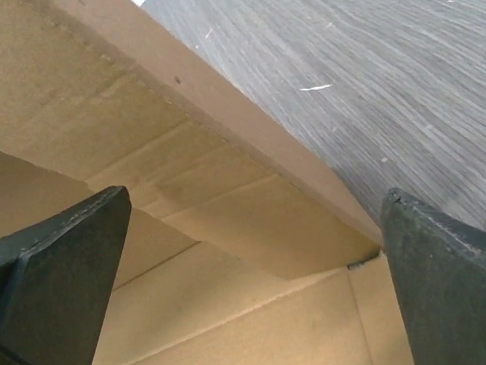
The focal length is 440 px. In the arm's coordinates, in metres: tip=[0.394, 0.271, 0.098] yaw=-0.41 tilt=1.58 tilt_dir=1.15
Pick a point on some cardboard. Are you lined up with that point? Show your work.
Cardboard: pixel (58, 104)
Going straight down, the gripper lands at: (360, 277)
Offset right in the picture: about -0.021 m
Offset up in the picture: about 0.005 m
Picture right, in the arm's axes = (cos(yaw), sin(yaw)) = (cos(-0.41), sin(-0.41)) = (0.917, -0.399)
Picture up, in the arm's axes = (-sin(yaw), cos(yaw)) = (0.399, 0.917)
Move = offset right * picture right + offset up * picture up = -0.021 * (0.917, -0.399) + 0.005 * (0.399, 0.917) = (-0.017, 0.013) m
Target = tip + move = (0.394, 0.271) + (-0.017, 0.013) = (0.377, 0.284) m
Distance to move = sqrt((-0.017)^2 + 0.013^2) = 0.021 m
Lined up (within 0.02 m)? 0.021 >= 0.02, so no
